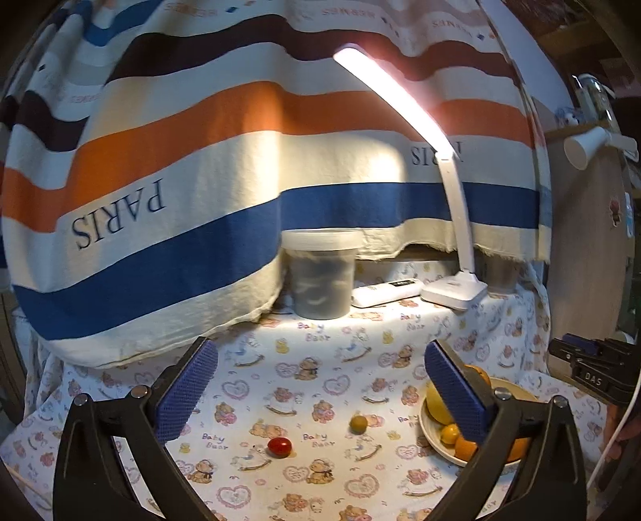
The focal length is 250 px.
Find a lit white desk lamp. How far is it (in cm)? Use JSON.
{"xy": [454, 291], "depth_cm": 32.9}
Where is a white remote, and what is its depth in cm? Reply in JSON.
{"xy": [387, 292], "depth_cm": 35.4}
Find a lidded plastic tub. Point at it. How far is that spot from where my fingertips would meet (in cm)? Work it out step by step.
Where the fingertips would meet: at (318, 331), depth: about 13.1 cm
Lidded plastic tub: at (323, 276), depth: about 29.2 cm
Forward = object depth - fingertip depth = 29.2 - 13.1 = 16.1 cm
Right of the fingertips: about 0.5 cm
Down from the fingertips: about -2.4 cm
Distance = sqrt(forward^2 + right^2 + down^2) = sqrt(16.1^2 + 0.5^2 + (-2.4)^2) = 16.3 cm
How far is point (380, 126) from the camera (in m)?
0.30
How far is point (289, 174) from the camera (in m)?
0.32
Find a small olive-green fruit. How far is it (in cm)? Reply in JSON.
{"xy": [357, 424], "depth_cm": 26.6}
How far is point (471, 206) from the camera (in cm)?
32.1
